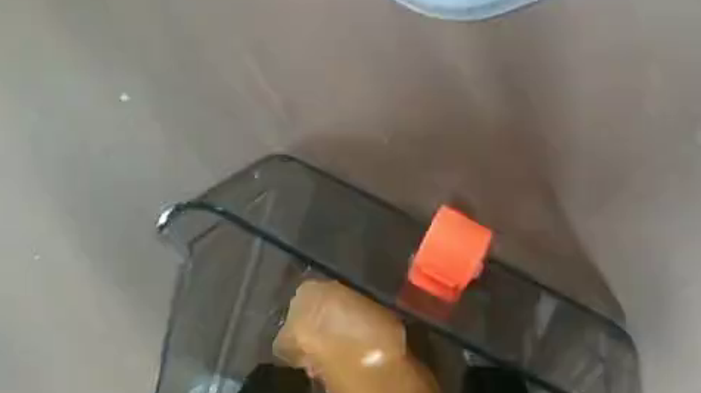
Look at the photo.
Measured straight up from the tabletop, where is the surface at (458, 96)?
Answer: 0.0 centimetres
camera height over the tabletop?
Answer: 14.5 centimetres
